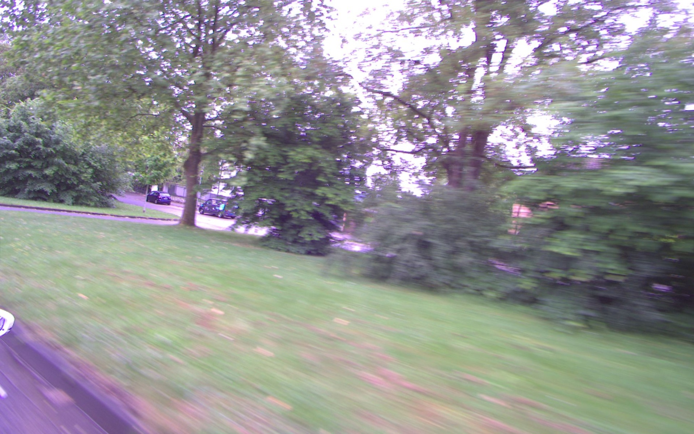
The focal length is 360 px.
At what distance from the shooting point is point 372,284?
7851 millimetres

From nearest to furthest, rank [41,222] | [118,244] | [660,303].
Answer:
[660,303] < [118,244] < [41,222]

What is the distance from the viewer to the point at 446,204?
8010 millimetres

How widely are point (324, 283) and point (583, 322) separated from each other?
4714mm

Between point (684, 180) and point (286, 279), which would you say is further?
point (286, 279)

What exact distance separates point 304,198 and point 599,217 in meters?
9.32

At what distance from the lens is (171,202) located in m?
44.9

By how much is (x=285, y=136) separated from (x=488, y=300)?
8.76 m

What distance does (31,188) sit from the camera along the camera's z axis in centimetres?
2336

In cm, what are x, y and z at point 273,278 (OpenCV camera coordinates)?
(-149, 98, 708)

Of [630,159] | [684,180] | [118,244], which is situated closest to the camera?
[684,180]

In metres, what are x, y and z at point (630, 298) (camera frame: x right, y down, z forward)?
(5.29, 1.30, 6.69)

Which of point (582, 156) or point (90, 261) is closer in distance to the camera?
point (582, 156)

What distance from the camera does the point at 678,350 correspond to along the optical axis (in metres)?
4.98

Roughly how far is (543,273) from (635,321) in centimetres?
151

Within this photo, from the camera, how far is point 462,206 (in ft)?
25.7

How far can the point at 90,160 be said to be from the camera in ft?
84.3

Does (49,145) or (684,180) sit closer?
(684,180)

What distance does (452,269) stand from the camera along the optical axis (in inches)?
303

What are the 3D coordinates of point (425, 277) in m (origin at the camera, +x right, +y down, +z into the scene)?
(1.70, 1.07, 7.82)

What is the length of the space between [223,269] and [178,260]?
1088 mm

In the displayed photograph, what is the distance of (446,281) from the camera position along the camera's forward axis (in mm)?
7380

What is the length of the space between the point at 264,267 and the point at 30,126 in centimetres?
2641
